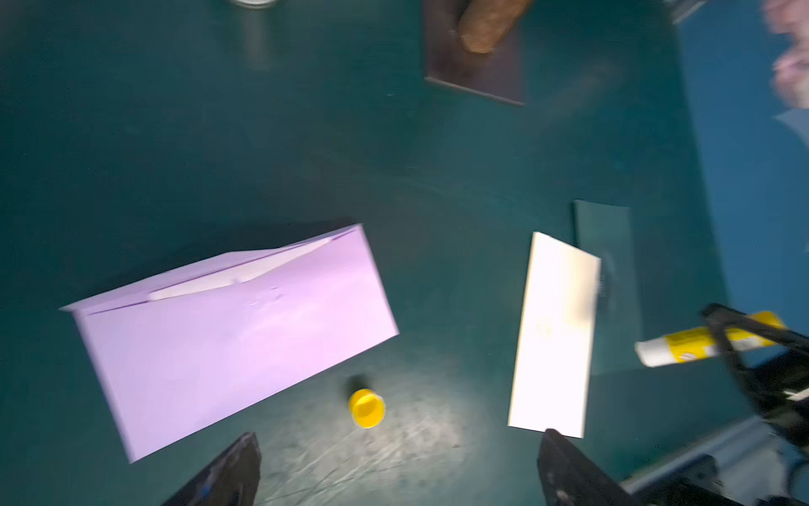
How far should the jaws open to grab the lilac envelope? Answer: My estimate is 11.8 cm.
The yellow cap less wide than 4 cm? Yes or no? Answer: yes
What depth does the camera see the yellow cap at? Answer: Close to 24.6 cm.
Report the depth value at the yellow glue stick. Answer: 26.4 cm, roughly.
